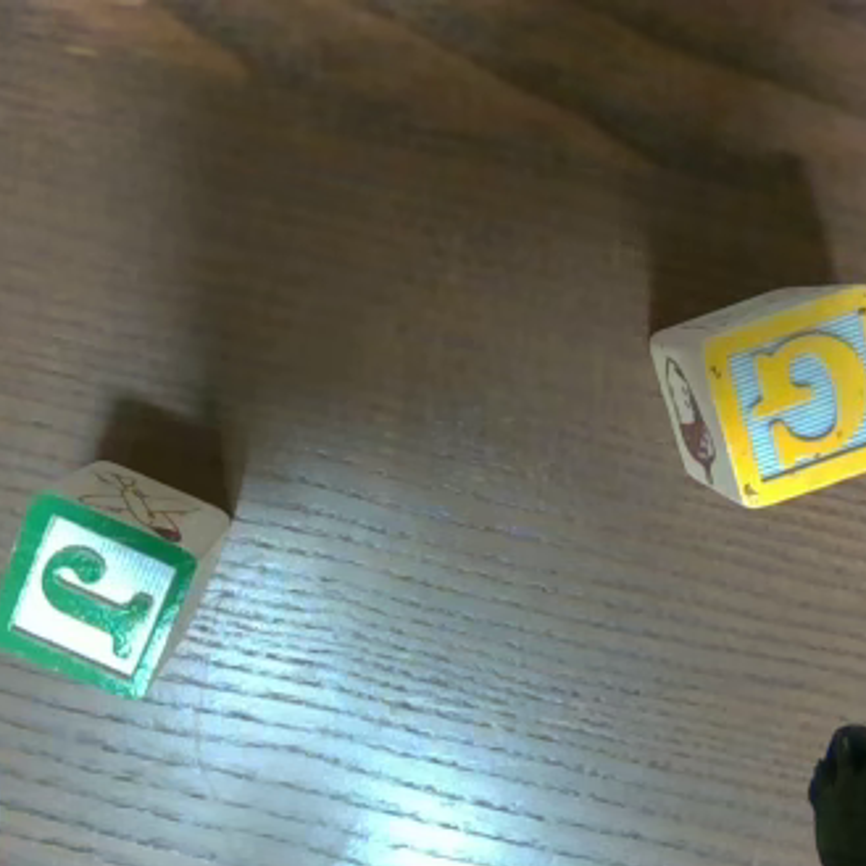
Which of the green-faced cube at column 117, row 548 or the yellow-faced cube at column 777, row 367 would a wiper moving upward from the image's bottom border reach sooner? the green-faced cube
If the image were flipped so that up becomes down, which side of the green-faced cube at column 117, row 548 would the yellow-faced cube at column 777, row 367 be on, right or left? right
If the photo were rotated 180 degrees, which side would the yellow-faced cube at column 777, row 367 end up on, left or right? left
